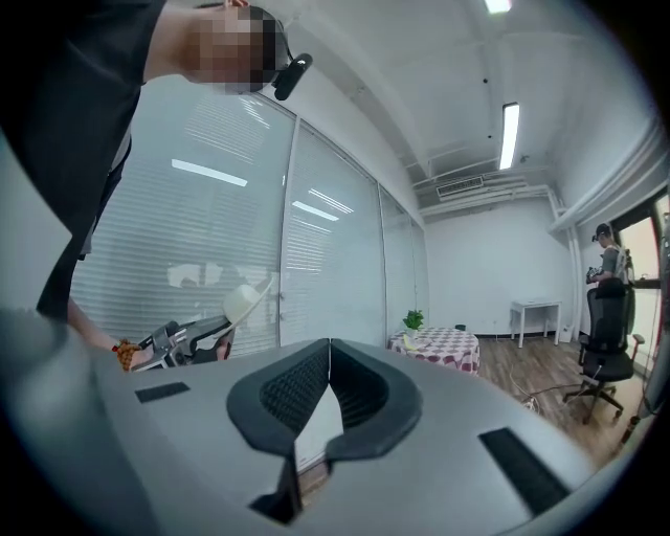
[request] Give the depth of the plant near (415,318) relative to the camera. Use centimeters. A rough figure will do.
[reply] 132
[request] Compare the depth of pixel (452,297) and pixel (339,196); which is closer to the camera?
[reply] pixel (339,196)
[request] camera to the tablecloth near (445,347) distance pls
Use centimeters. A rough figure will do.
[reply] 100
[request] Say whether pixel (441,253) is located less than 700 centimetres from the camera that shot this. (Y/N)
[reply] Y
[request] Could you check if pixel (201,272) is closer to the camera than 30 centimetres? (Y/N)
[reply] N
